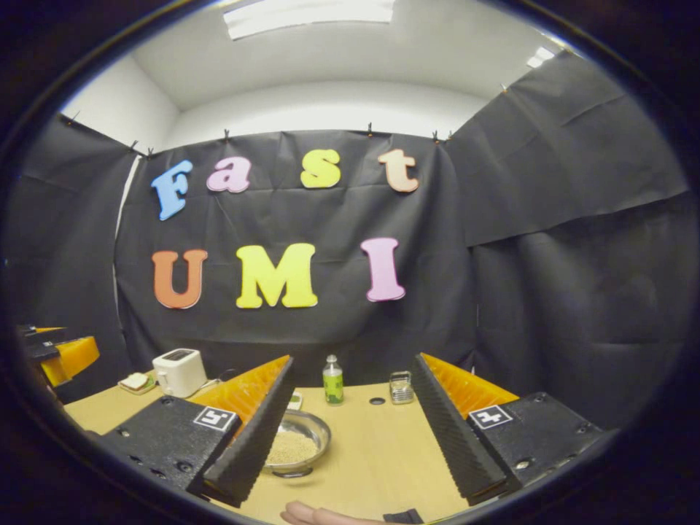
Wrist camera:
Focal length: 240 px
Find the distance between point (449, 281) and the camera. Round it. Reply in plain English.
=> Maybe 101 cm.
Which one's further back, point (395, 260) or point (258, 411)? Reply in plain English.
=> It would be point (395, 260).
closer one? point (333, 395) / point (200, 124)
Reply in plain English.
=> Point (333, 395) is closest.
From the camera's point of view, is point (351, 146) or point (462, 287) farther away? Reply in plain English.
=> Point (351, 146), I'd say.
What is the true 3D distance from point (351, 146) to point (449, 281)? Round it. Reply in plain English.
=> Approximately 94 cm.
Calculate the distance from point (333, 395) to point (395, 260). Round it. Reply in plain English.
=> That's roughly 67 cm.
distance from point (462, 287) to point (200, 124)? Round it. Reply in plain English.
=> ~182 cm
